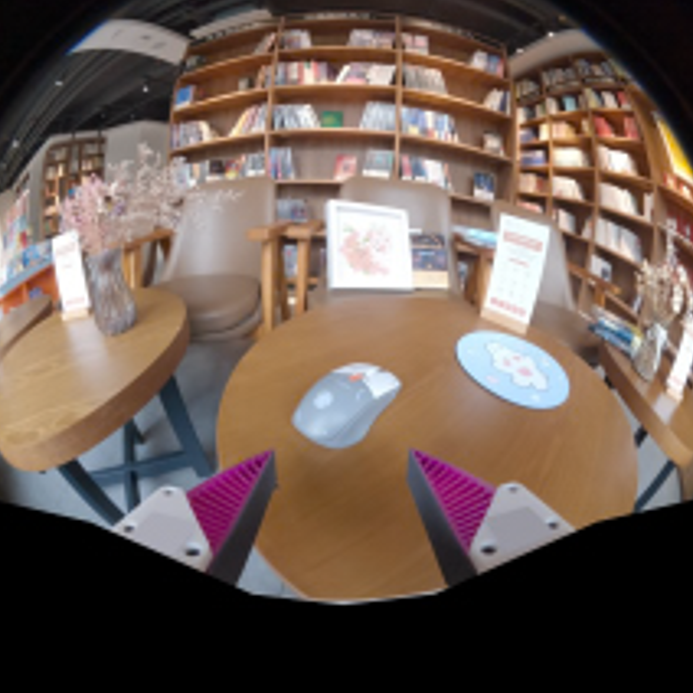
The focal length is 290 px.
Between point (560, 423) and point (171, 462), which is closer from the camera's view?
point (560, 423)

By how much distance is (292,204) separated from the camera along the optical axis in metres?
1.725

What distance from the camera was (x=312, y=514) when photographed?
0.615ft

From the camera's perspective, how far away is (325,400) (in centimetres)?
25.8

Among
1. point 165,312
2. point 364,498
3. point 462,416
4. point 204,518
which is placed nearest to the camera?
point 204,518

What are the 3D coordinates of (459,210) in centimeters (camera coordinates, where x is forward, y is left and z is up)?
(192.5, -88.0, 105.4)

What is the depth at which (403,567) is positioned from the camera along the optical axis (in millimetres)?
150

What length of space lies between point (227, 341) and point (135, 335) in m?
0.378

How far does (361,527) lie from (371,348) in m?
0.262

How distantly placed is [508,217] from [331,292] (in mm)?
547

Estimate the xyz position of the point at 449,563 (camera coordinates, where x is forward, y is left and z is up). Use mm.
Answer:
(72, -36, -75)

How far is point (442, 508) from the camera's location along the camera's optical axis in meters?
0.093

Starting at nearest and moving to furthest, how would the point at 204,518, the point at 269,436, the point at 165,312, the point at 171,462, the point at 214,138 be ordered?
the point at 204,518
the point at 269,436
the point at 165,312
the point at 171,462
the point at 214,138

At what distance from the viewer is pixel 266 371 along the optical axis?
1.123ft

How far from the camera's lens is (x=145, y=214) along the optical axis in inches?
12.42

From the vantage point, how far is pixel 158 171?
0.314 m

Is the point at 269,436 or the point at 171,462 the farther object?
the point at 171,462

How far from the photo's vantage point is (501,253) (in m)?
0.471

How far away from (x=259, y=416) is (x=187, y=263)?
3.381 feet

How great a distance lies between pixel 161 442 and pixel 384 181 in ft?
4.185

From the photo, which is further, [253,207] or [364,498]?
[253,207]

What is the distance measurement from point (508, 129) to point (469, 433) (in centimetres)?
227.8

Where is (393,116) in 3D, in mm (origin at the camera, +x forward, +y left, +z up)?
(1387, -315, 1505)
